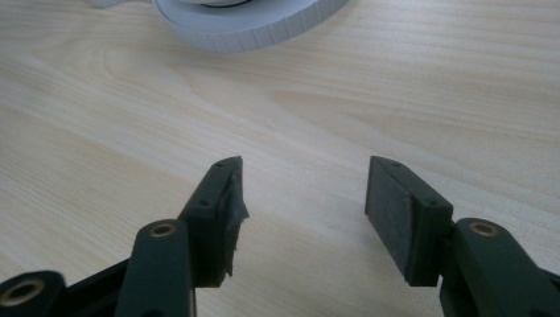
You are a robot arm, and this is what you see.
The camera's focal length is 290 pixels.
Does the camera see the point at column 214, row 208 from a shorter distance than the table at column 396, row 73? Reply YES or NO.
YES
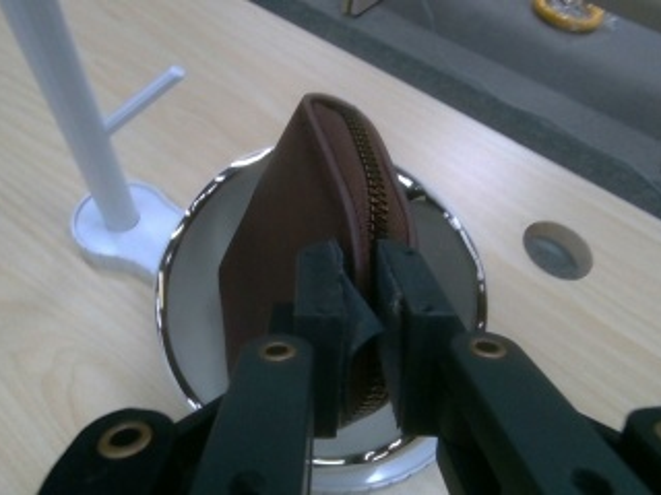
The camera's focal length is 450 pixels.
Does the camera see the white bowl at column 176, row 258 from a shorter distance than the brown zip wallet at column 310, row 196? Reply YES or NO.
NO
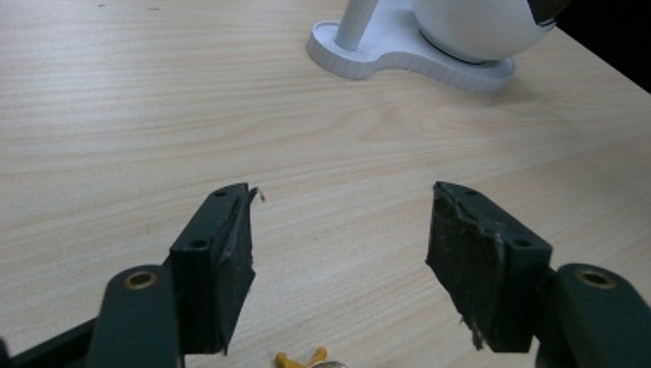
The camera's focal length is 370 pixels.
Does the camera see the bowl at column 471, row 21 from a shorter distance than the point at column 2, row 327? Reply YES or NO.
NO
